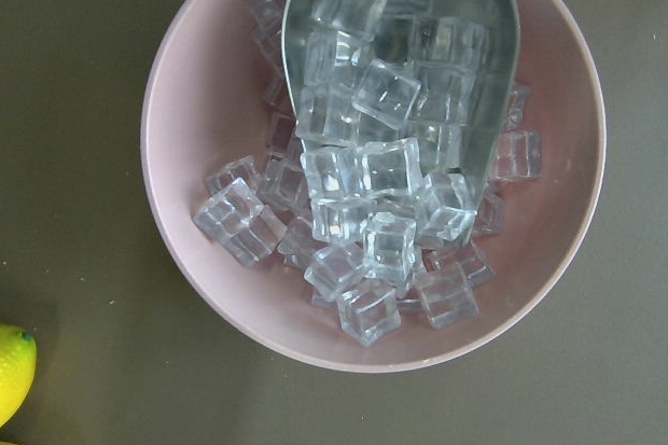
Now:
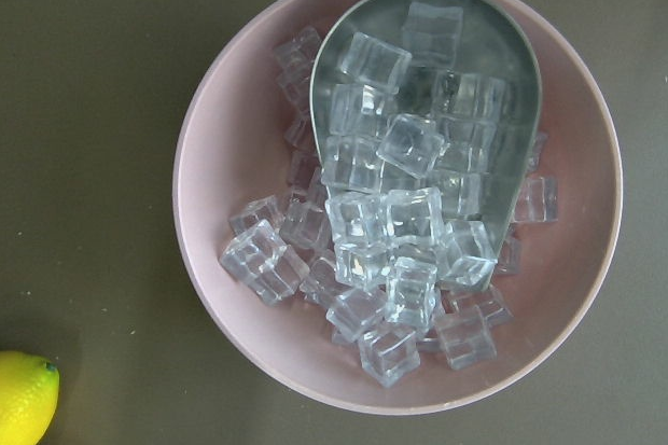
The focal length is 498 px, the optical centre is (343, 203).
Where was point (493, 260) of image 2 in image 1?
[473, 211]
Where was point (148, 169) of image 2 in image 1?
[124, 134]
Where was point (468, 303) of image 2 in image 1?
[449, 261]
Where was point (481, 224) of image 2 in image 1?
[461, 177]
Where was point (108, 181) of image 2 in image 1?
[83, 147]
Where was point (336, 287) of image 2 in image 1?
[315, 246]
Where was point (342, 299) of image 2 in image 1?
[320, 258]
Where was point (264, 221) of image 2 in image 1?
[239, 179]
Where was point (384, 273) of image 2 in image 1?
[361, 228]
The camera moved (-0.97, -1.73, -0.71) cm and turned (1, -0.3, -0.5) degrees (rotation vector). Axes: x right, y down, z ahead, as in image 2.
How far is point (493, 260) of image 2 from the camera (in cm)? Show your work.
Same point in image 1: (473, 211)
Lens distortion: small
Corrected for the turn = (473, 211) rotated by (-1, 0.3, 0.5) degrees = (476, 221)
Shift in y = 221 - 260 = -39 px
Pixels from centre = 221 - 203 = 18 px
Depth = (focal length × move down - pixels from centre × move ahead) / shift = (498 × (-1.73) - 18 × (-0.71)) / (-39) = (-861.54 - (-12.78)) / (-39) = -848.76 / (-39) = 21.8 cm
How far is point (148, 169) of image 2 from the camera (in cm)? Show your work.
Same point in image 1: (124, 134)
Lens distortion: small
Corrected for the turn = (124, 134) rotated by (-1, 0.3, 0.5) degrees = (128, 141)
Shift in y = 141 - 169 = -28 px
Pixels from centre = 141 - 203 = -62 px
Depth = (focal length × move down - pixels from centre × move ahead) / shift = (498 × (-1.73) - (-62) × (-0.71)) / (-28) = (-861.54 - 44.02) / (-28) = -905.56 / (-28) = 32.3 cm
